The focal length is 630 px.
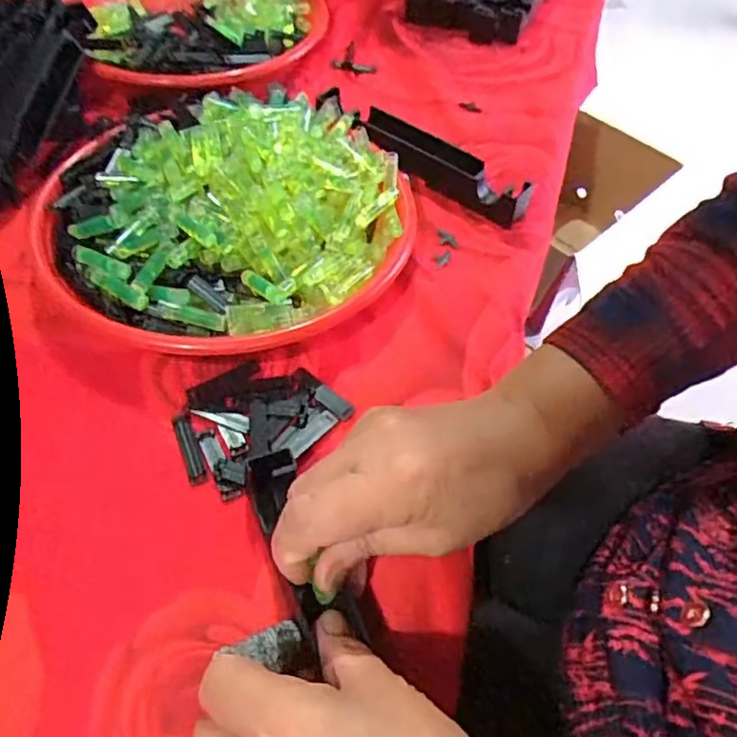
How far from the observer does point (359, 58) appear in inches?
23.69

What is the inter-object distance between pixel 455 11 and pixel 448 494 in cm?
57.7

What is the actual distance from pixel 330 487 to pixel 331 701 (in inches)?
3.04

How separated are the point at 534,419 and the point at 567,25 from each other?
2.000 ft

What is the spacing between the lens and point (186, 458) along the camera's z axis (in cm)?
35.7

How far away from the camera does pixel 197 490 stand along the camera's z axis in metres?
0.346

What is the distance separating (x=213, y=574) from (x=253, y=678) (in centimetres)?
8.9

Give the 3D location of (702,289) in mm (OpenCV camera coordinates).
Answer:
(159, -37, 301)

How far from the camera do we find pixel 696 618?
0.854 ft

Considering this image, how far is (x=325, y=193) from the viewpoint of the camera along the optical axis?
1.436 feet

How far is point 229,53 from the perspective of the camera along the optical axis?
55.4cm

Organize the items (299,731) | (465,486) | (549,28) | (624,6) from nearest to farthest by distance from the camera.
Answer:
(299,731) < (465,486) < (549,28) < (624,6)

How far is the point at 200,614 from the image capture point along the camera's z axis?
30.6cm

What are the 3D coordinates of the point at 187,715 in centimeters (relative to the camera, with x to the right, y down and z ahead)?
(-8.1, 15.4, 28.1)

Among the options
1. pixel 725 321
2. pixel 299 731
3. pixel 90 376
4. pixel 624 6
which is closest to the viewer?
pixel 299 731

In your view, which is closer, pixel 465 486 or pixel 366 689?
pixel 366 689

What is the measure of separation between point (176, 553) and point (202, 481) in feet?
0.134

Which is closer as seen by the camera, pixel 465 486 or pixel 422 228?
pixel 465 486

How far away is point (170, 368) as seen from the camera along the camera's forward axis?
38.9 centimetres

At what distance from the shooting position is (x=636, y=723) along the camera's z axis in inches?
10.72

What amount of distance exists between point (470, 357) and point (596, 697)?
0.200m

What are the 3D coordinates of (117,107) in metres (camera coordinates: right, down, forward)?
(-0.215, -0.224, 0.543)

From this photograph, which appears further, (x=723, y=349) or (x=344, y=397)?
(x=344, y=397)
